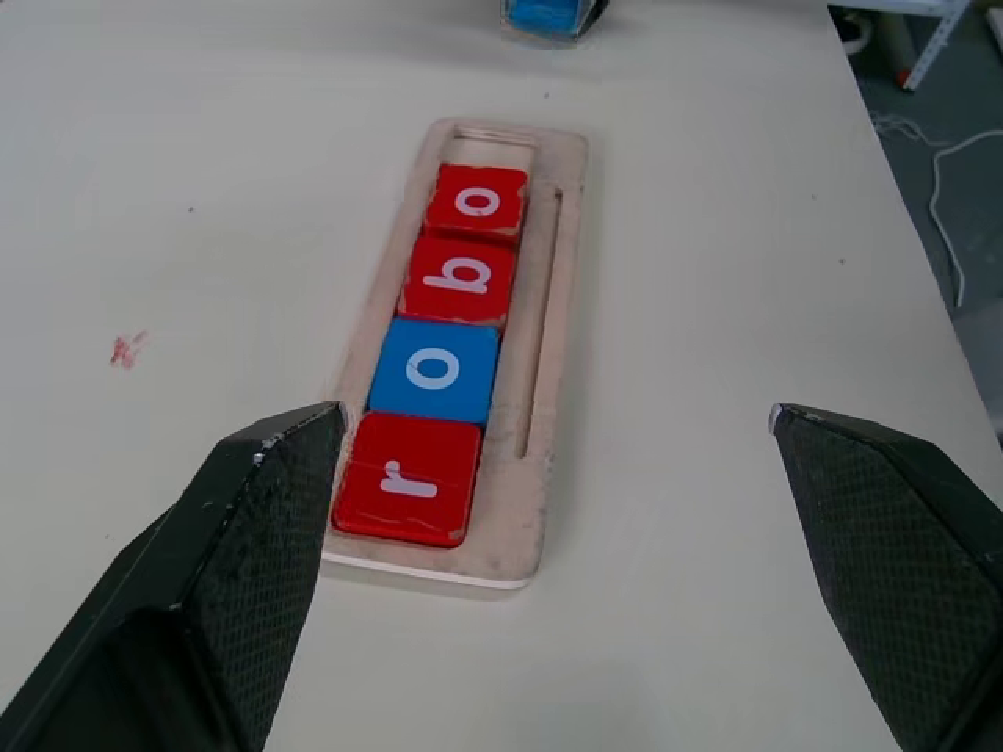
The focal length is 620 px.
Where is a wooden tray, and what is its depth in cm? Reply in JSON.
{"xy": [499, 552], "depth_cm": 14.9}
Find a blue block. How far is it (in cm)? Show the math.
Pixel: (436, 367)
Edges: (380, 362), (492, 376)
Size in the image = sqrt((492 - 380)**2 + (376 - 362)**2) = 113 px
True size ~ 3.1 cm
Depth = focal length * true size / size in the image = 620 * 3.1 / 113 = 17.0 cm
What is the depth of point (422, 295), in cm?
18.2
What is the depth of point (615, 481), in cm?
16.4
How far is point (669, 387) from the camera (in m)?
0.18
